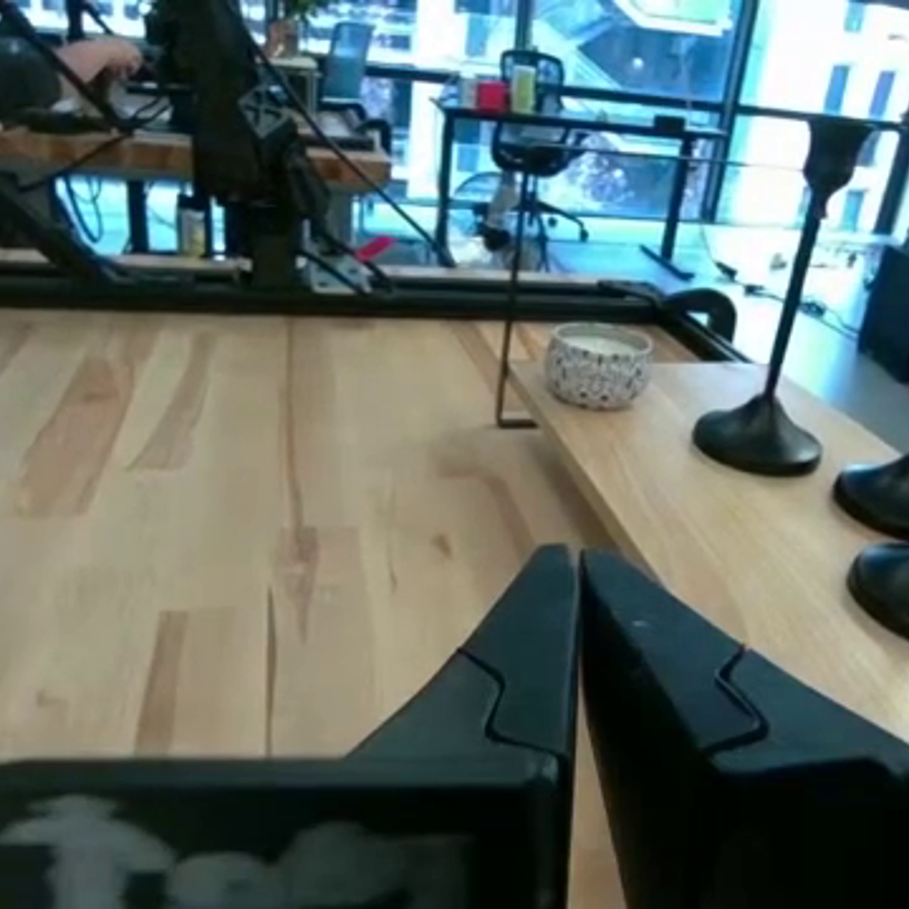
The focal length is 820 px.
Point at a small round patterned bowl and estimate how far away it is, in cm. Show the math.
Pixel: (602, 354)
Endpoints: (546, 366), (650, 366)
Size in pixels = 650 - 546 = 104 px
Actual size ≈ 5.9 cm
Distance = focal length * actual size / size in pixels = 820 * 5.9 / 104 = 46.5 cm
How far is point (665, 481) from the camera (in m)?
0.402
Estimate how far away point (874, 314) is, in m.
3.673
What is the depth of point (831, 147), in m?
0.370
